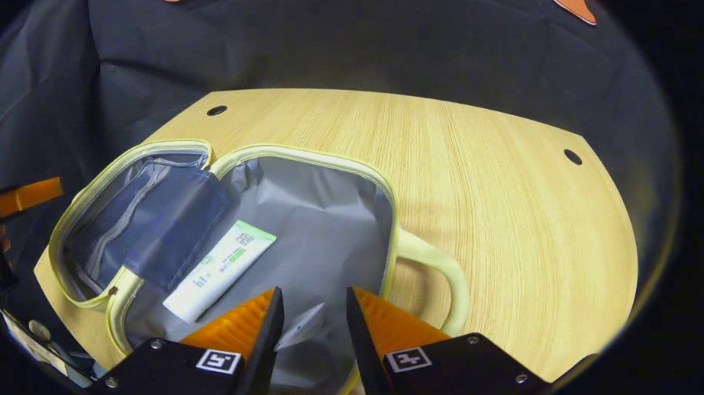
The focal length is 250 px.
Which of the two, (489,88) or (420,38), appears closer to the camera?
(420,38)

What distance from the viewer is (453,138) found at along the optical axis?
0.403 metres

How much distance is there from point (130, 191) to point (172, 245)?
0.198 metres

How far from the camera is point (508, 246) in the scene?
259 mm

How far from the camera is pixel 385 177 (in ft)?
0.788

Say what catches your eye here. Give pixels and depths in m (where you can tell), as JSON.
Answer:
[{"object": "case", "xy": [388, 210]}, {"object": "tube", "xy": [220, 271], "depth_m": 0.217}]

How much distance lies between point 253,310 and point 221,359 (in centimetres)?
5.3

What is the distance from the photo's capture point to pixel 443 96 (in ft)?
1.557

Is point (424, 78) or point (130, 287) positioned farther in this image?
point (424, 78)

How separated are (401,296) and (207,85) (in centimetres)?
74.2

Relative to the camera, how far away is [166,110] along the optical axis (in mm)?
593

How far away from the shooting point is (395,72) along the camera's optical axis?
1.475 feet

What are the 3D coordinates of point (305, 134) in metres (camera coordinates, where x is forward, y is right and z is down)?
(0.416, -0.080, -0.127)

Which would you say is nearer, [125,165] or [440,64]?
[125,165]

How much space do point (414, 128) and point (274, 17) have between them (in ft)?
1.269

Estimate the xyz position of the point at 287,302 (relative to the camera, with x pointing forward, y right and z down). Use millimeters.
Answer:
(214, -59, 118)

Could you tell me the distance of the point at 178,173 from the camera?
297 millimetres

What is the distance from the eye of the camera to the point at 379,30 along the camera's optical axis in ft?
1.191
